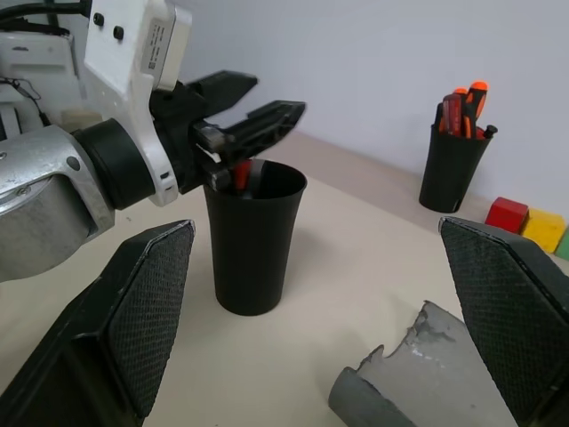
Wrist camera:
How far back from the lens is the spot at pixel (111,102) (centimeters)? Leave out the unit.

18.1

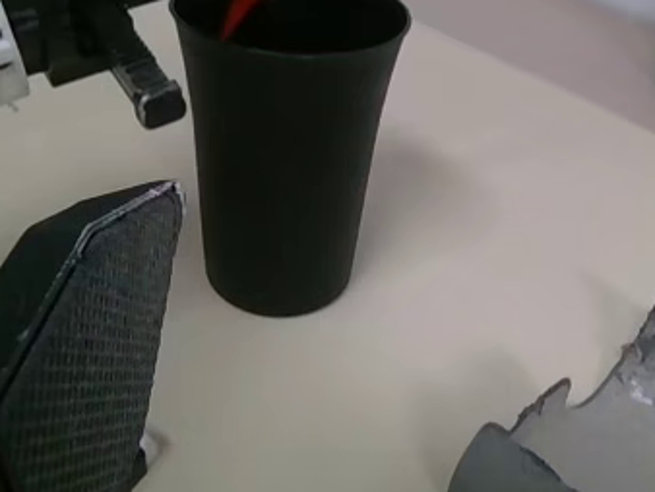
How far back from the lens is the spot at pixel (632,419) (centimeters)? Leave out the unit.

26.9

